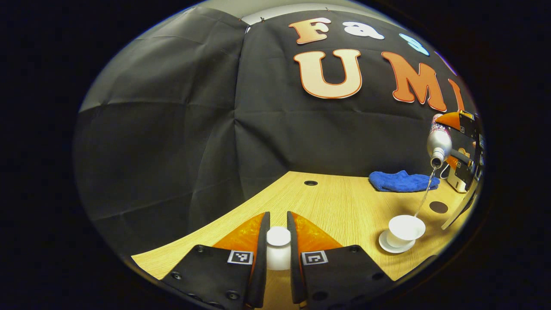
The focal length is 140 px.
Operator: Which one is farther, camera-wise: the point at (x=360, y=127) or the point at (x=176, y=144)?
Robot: The point at (x=360, y=127).
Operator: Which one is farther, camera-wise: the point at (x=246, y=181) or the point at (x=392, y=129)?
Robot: The point at (x=246, y=181).
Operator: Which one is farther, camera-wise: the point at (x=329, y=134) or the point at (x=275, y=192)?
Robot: The point at (x=329, y=134).
